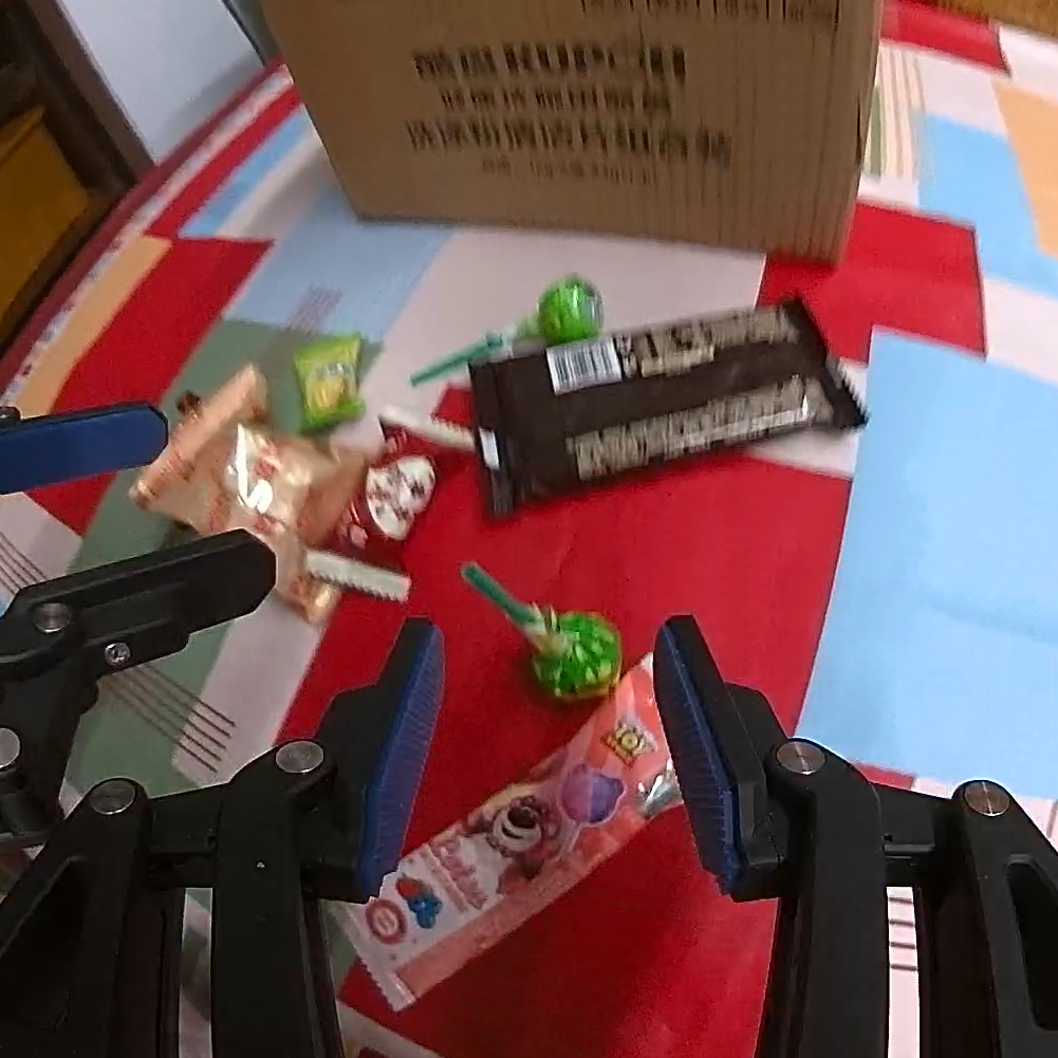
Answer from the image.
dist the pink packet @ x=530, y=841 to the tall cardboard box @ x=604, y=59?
roughly 9.5 inches
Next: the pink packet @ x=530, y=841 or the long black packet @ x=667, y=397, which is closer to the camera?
The pink packet, I think.
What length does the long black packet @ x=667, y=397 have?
My estimate is 5.0 inches.
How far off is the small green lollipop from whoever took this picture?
The camera is 6.5 inches from the small green lollipop.
